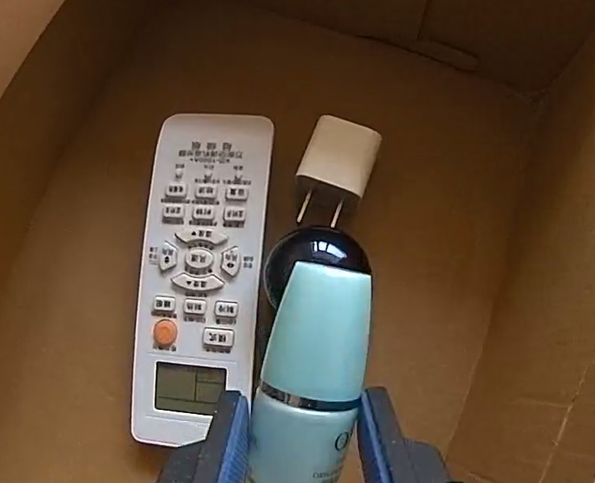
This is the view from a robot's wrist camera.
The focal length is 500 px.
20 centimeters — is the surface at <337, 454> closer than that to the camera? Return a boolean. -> True
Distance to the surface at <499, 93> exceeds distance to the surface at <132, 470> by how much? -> Approximately 4.0 centimeters
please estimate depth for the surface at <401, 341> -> Approximately 19.6 centimeters
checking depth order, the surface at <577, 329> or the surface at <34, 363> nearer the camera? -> The surface at <577, 329>
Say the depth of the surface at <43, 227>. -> Approximately 21.0 centimeters
